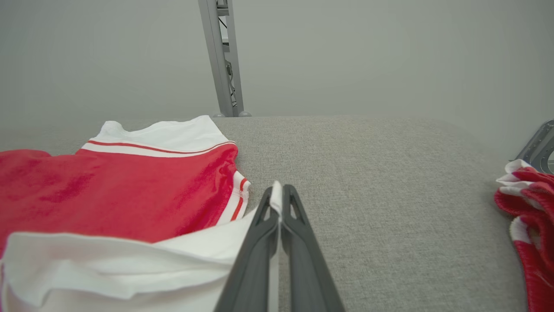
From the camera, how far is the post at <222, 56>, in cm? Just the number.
50.5
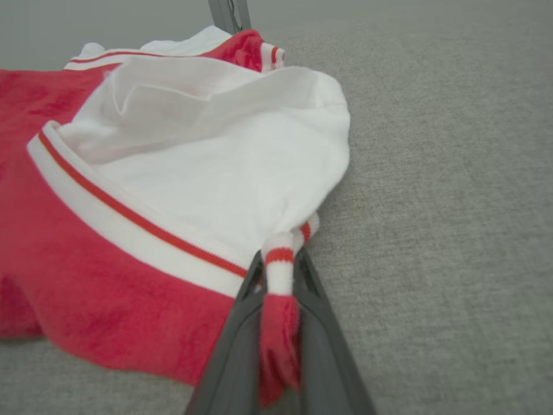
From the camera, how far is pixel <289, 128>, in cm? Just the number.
12.6
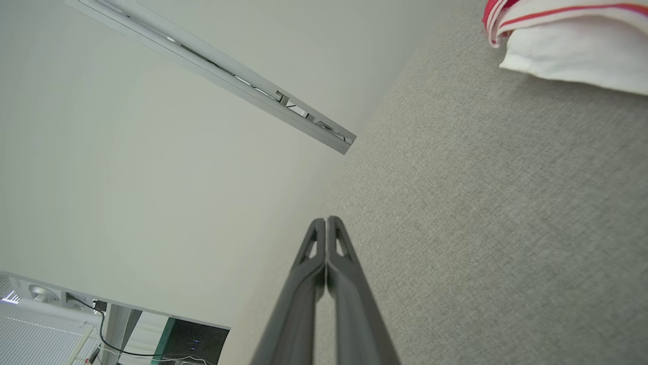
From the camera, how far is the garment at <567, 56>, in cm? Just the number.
12.9
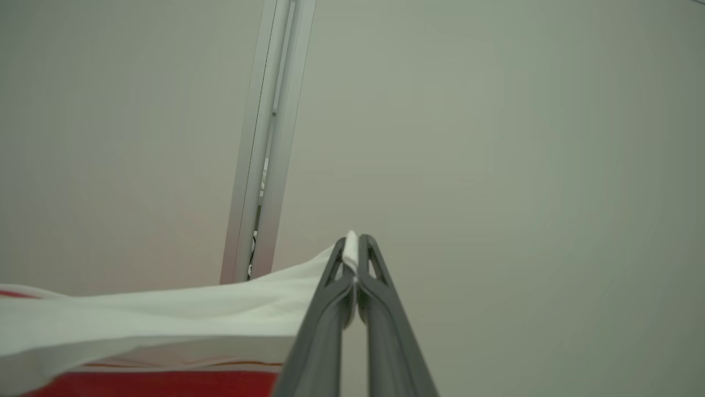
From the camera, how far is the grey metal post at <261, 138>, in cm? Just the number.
40.2
